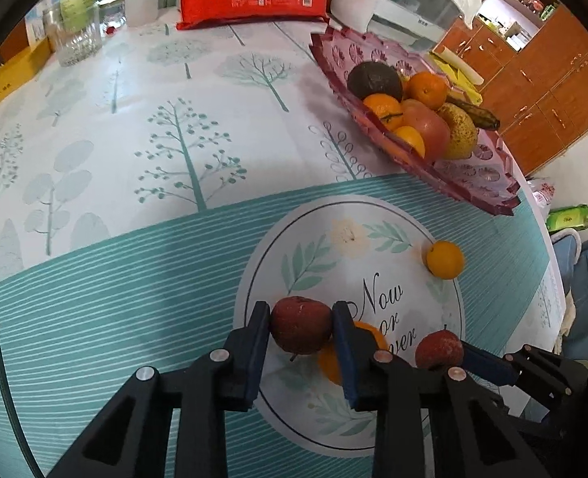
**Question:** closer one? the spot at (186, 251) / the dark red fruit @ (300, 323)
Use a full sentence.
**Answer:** The nearer to the camera, of the spot at (186, 251) and the dark red fruit @ (300, 323), is the dark red fruit @ (300, 323).

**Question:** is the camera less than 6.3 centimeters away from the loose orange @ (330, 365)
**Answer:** nope

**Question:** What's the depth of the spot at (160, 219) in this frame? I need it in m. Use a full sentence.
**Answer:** The camera is separated from the spot at (160, 219) by 0.150 meters.

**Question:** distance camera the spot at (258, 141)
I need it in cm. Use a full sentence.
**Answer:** The spot at (258, 141) appears at a camera distance of 19.5 centimeters.

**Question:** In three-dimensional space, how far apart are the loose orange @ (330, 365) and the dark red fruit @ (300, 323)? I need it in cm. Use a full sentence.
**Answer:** A straight line from the loose orange @ (330, 365) to the dark red fruit @ (300, 323) would be 3.1 centimeters long.

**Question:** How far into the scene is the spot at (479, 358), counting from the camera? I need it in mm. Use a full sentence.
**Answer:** The spot at (479, 358) appears at a camera distance of 119 millimeters.

